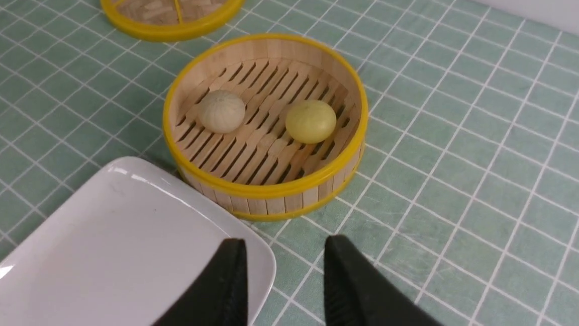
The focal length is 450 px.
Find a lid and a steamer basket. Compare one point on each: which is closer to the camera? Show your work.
Lid: at (169, 2), depth ≈ 67.1 cm
Steamer basket: at (269, 176), depth ≈ 48.6 cm
Compare the depths: 48.6 < 67.1
Closer: steamer basket
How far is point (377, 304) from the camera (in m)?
0.083
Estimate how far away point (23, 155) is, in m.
0.561
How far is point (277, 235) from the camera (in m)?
0.480
